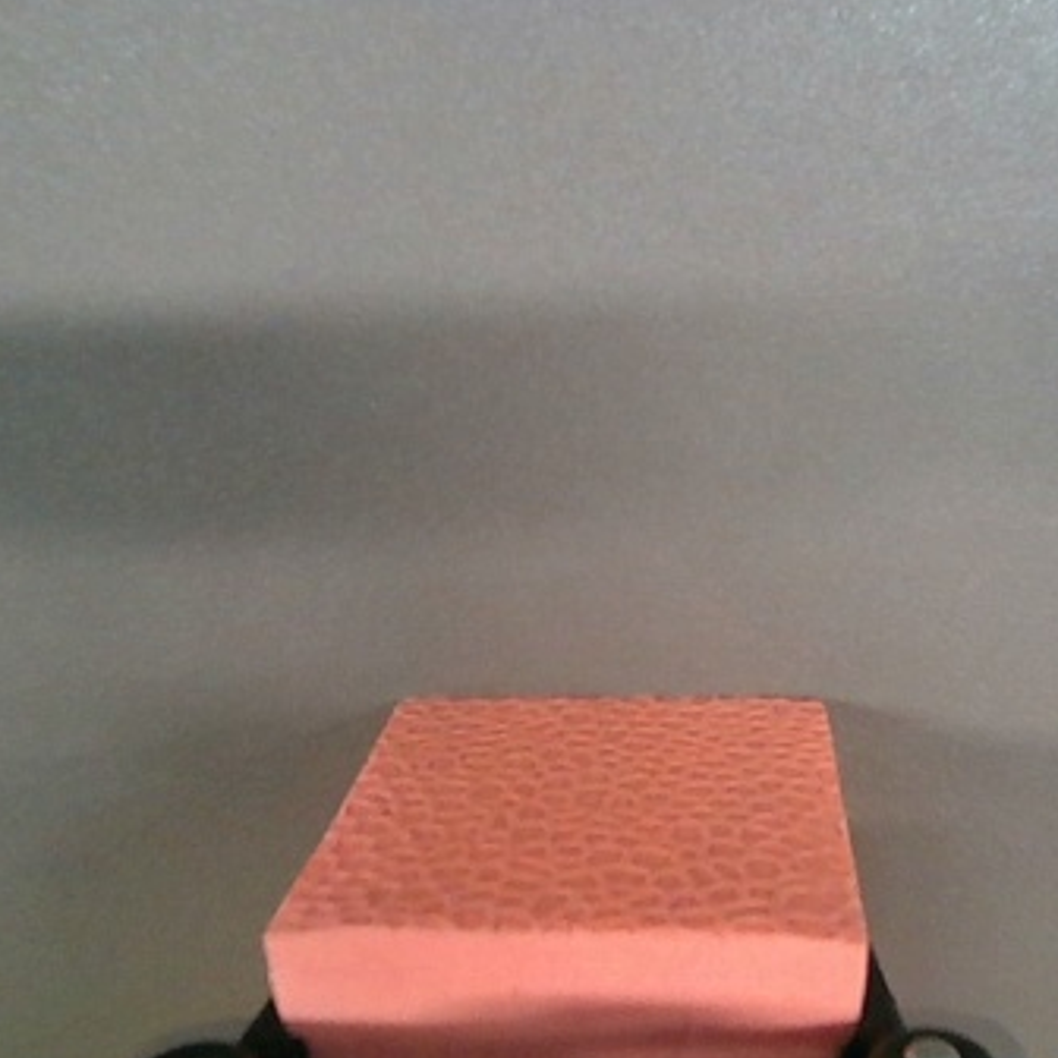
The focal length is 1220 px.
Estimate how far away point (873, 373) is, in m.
0.16
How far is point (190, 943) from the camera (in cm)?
18.3
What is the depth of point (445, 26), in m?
0.15
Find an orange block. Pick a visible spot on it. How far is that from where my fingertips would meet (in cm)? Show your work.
Where the fingertips would meet: pixel (597, 939), depth ≈ 16.4 cm
Orange block: pixel (568, 939), depth ≈ 11.8 cm
Ahead = object depth - fingertip depth = 11.8 - 16.4 = -4.6 cm
Right of the fingertips ≈ 0.0 cm
Down from the fingertips ≈ -1.7 cm
Total distance = sqrt(ahead^2 + right^2 + down^2) = sqrt((-4.6)^2 + 0.0^2 + (-1.7)^2) = 4.9 cm
